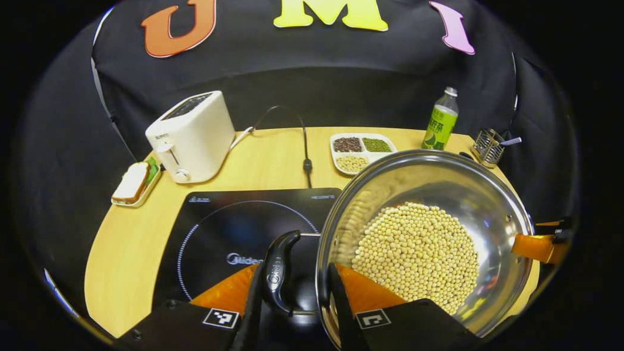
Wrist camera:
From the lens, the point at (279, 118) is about 22.3 in away.
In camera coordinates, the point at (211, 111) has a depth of 13.5 in.
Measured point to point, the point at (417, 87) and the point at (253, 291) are 28.4 in apart.
